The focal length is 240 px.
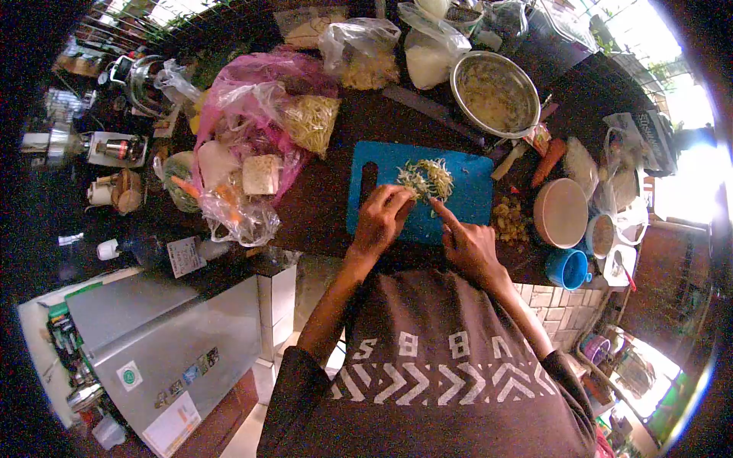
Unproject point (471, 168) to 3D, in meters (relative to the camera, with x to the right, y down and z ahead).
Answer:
(0.211, -0.141, 0.440)

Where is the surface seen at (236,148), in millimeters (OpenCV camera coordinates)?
(-286, -188, 421)

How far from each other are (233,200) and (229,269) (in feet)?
2.387

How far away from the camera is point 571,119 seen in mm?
380

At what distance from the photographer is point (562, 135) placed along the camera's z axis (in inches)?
15.41

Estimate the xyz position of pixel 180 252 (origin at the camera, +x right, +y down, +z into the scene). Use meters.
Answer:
(-0.866, 0.073, 0.818)

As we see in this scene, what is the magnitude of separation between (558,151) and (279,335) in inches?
62.05

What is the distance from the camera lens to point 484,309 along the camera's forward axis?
30.0 centimetres

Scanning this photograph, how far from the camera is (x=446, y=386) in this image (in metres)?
0.175

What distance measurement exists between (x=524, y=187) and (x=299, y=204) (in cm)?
49.4

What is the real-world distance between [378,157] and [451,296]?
29.6cm

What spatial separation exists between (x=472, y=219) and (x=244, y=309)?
44.40 inches

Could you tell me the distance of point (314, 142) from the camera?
0.425m

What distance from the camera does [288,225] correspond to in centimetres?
48.2

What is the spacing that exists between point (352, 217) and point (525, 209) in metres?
0.381

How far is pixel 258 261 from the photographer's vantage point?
1117 millimetres

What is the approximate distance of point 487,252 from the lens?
373 millimetres

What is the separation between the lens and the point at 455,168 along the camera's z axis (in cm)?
44.5
